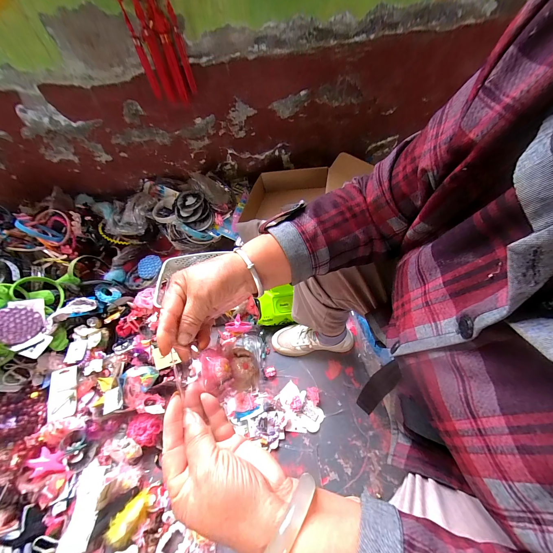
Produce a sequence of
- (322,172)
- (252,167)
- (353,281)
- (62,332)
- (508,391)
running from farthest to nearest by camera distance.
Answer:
(252,167) → (322,172) → (62,332) → (353,281) → (508,391)

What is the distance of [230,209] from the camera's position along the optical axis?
37.07 inches

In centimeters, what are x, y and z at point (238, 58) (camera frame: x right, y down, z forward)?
(-12.4, -71.1, 80.3)

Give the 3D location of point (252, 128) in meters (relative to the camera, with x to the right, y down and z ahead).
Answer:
(-0.098, -0.598, 0.999)

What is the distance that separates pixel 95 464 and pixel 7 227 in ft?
2.53

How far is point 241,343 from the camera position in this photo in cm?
77.2

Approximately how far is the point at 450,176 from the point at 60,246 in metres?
1.15

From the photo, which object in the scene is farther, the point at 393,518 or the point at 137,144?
the point at 137,144

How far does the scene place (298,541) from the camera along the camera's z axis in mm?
167

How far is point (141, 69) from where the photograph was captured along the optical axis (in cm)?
81.2

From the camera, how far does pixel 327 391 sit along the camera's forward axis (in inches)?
27.76

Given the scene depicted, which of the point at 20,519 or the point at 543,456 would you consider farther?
the point at 20,519

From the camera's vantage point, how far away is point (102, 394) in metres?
0.68

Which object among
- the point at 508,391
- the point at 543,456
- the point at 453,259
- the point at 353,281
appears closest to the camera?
the point at 543,456

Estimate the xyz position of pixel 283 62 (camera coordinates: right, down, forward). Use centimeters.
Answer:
(2.2, -71.2, 82.1)

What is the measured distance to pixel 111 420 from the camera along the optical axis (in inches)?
25.34

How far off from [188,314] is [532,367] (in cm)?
27.8

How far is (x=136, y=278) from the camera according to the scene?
0.97 m

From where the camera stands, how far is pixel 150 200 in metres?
0.97

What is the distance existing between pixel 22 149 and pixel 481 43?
1.74 metres

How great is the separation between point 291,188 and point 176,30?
576mm

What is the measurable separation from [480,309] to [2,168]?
1.54 m

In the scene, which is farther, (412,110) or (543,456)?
(412,110)
